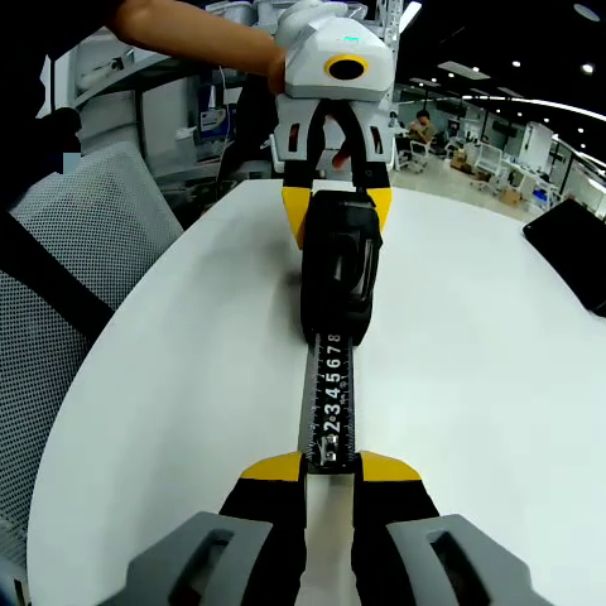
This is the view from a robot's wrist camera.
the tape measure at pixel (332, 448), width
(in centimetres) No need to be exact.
2 centimetres or so.

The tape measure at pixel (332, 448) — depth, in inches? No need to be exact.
5 inches.

